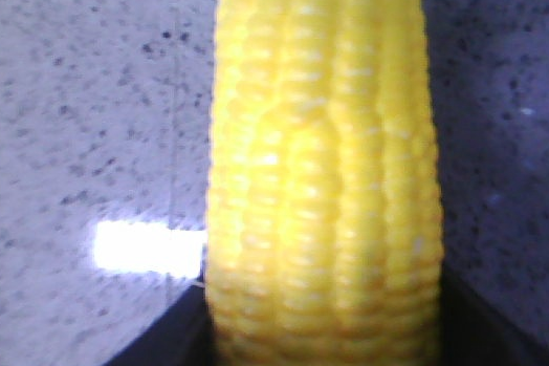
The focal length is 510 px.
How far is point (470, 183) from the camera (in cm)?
13.8
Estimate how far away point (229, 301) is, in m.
0.086
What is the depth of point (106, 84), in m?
0.146
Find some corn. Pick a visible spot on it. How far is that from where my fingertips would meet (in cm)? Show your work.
Where the fingertips would meet: pixel (329, 302), depth ≈ 11.7 cm
Corn: pixel (325, 214), depth ≈ 8.1 cm
Forward = object depth − fingertip depth = 8.1 − 11.7 = -3.6 cm
Right of the fingertips ≈ -0.2 cm
Down from the fingertips ≈ -2.4 cm
Total distance = √(forward² + right² + down²) = √((-3.6)² + (-0.2)² + (-2.4)²) = 4.3 cm
